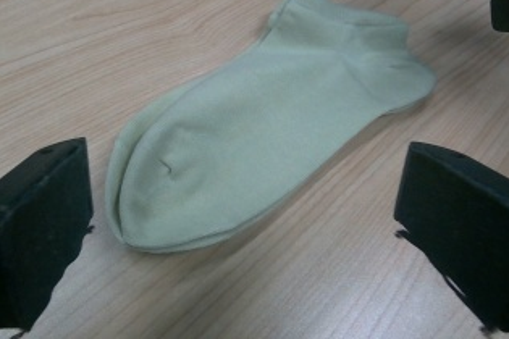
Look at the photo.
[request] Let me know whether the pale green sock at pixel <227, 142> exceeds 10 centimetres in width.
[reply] No
